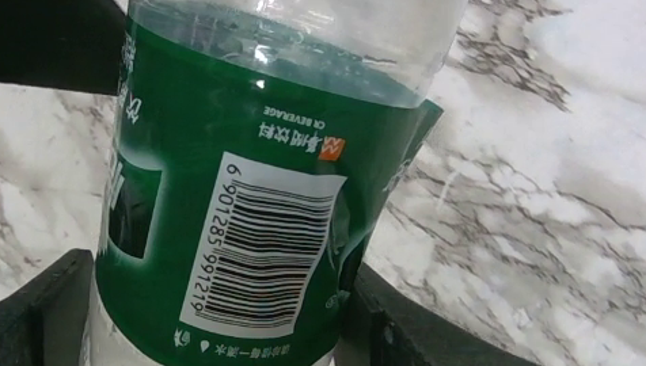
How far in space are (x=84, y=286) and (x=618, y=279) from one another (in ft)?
0.94

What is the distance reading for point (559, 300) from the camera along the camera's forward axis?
32.8 centimetres

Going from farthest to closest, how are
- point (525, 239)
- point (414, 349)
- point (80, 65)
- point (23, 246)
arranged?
point (23, 246), point (525, 239), point (80, 65), point (414, 349)

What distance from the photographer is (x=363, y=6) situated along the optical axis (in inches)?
3.57

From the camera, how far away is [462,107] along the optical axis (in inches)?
13.99

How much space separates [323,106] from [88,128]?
356mm

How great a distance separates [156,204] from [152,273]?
1.2 centimetres

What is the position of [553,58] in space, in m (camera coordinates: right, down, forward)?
(0.127, -0.070, 0.351)

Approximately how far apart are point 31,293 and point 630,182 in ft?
1.03

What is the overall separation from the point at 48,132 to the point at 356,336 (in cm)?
36.2

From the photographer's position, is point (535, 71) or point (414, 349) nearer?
point (414, 349)

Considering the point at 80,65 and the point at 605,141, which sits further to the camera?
the point at 605,141

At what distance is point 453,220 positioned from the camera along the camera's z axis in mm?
345

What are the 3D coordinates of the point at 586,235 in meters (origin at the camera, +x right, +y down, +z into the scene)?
(0.137, 0.028, 0.332)

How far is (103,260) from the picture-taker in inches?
4.05

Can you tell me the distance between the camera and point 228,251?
92mm

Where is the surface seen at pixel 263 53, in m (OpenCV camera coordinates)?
(-0.009, -0.019, 0.084)

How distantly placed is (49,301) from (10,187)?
0.35 meters

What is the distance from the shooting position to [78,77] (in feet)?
0.57

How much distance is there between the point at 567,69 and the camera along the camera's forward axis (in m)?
0.35

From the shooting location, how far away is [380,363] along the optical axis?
0.10 meters

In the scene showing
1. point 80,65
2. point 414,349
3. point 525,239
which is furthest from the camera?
point 525,239

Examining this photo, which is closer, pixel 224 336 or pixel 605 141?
pixel 224 336
